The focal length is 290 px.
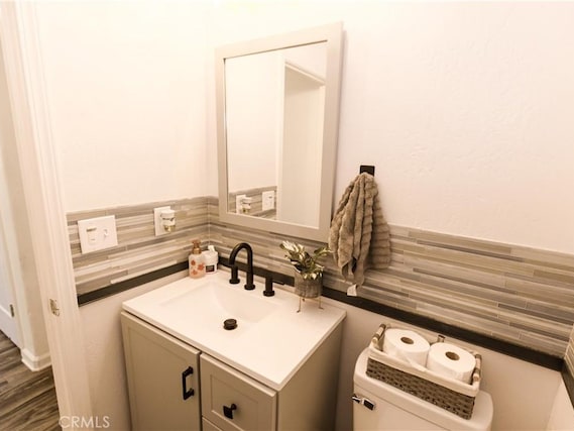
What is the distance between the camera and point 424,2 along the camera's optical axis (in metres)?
0.85

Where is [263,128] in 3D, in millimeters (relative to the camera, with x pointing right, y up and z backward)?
(-100, 384, -1279)

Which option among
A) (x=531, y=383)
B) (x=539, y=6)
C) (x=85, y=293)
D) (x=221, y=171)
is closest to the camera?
(x=539, y=6)

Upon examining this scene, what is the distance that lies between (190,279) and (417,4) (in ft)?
4.56

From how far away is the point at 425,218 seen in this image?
941 millimetres

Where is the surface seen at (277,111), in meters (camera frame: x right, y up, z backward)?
(-0.04, 0.44, -1.22)

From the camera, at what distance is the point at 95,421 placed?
1.21 meters

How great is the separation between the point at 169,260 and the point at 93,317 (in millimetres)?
348

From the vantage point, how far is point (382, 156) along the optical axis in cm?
98

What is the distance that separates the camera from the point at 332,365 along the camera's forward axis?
3.64ft

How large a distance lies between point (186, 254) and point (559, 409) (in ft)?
4.78

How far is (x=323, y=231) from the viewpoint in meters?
1.13

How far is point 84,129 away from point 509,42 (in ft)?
4.34

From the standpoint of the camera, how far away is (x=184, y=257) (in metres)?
1.42

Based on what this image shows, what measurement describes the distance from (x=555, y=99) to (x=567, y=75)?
0.19 feet

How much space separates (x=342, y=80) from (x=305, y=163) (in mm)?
332

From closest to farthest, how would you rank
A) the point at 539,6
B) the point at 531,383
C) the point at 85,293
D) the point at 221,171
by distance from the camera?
the point at 539,6
the point at 531,383
the point at 85,293
the point at 221,171

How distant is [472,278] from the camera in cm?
88

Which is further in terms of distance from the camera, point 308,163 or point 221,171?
point 221,171

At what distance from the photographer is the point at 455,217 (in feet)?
2.92

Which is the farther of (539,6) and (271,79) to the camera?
(271,79)

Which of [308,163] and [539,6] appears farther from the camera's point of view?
[308,163]

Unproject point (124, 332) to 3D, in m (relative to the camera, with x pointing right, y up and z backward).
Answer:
(-0.65, -0.47, -1.19)
